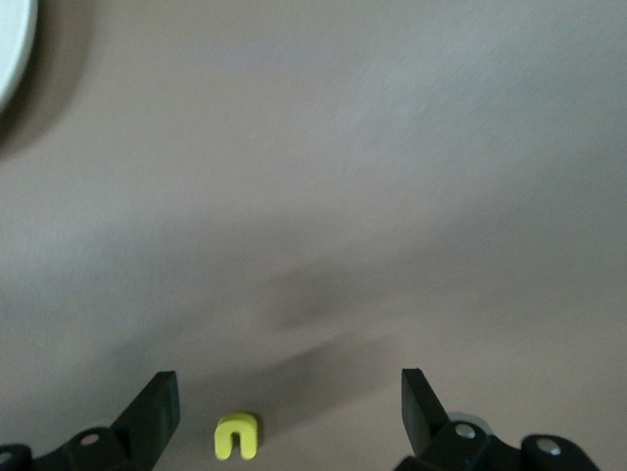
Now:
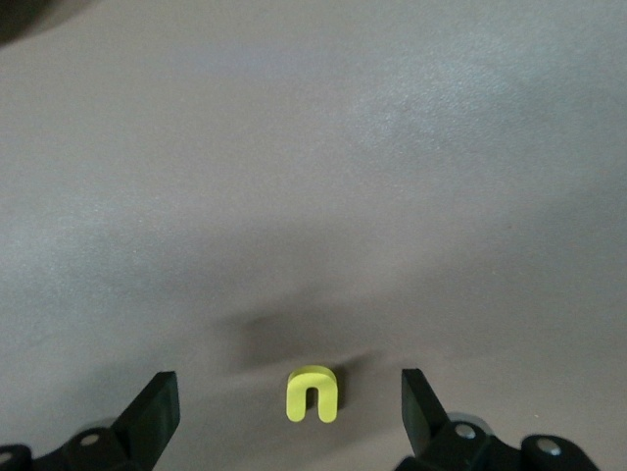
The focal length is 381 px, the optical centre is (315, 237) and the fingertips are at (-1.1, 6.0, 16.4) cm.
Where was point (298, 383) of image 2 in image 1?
[223, 429]
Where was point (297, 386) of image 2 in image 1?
[222, 431]
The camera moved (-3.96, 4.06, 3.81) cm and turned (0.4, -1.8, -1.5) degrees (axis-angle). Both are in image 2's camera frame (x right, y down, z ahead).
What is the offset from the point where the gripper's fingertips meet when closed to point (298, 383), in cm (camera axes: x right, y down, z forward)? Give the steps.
Match in image 1: (223, 429)
Lens distortion: small
With the camera's turn undone = (223, 429) rotated by (-0.4, 1.8, 1.5) degrees = (230, 429)
Shift in x = 230 - 298 = -68 px
Pixels from centre = 230 - 315 = -85 px
Depth = (focal length · move right - pixels from centre · move ahead) / shift = (381 · (-3.96) - (-85) · 3.81) / (-68) = (-1508.76 - (-323.85)) / (-68) = -1184.91 / (-68) = 17.4 cm
Right of the camera = (x - centre x) · depth / focal length = (298 - 315) · 17.4 / 381 = -0.8 cm
Down from the camera = (y - centre y) · depth / focal length = (383 - 237) · 17.4 / 381 = 6.7 cm
From the fingertips = (right, down, depth) - fingertips = (-0.8, 6.7, 17.4) - (-1.1, 6.0, 16.4) = (0.3, 0.7, 1.0) cm
Is that point where the fingertips would close? maybe
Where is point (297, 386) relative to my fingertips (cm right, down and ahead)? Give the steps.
Match in image 1: (222, 431)
Lens distortion: small
With the camera's turn undone = (222, 431) rotated by (-0.4, 1.8, 1.5) degrees = (229, 431)
Shift in x = 229 - 297 = -68 px
Pixels from centre = 229 - 315 = -86 px
Depth = (focal length · move right - pixels from centre · move ahead) / shift = (381 · (-3.96) - (-86) · 3.81) / (-68) = (-1508.76 - (-327.66)) / (-68) = -1181.1 / (-68) = 17.4 cm
Right of the camera = (x - centre x) · depth / focal length = (297 - 315) · 17.4 / 381 = -0.8 cm
Down from the camera = (y - centre y) · depth / focal length = (386 - 237) · 17.4 / 381 = 6.8 cm
From the fingertips = (right, down, depth) - fingertips = (-0.8, 6.8, 17.4) - (-1.1, 6.0, 16.4) = (0.3, 0.8, 1.0) cm
Is that point where the fingertips would close? maybe
